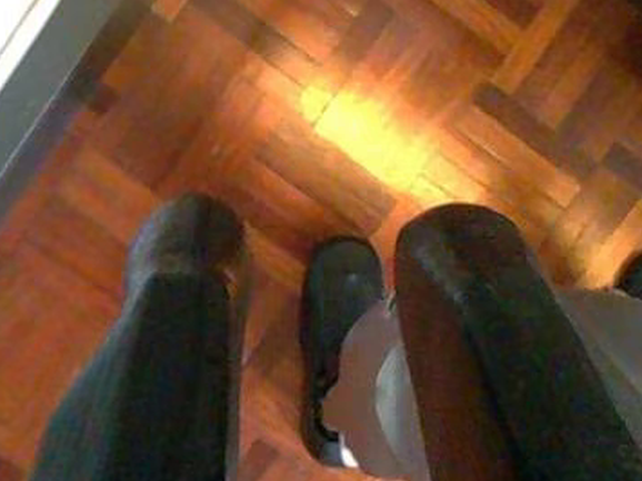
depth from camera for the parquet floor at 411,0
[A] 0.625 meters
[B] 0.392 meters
A
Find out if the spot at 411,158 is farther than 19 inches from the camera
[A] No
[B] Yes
B
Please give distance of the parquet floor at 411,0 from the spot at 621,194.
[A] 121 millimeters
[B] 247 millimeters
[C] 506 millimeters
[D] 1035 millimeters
B
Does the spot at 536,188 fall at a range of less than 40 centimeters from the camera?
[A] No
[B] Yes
A
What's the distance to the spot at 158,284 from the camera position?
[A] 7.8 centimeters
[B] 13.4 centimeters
A
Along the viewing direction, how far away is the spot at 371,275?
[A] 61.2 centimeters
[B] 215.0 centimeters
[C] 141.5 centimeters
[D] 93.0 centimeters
A
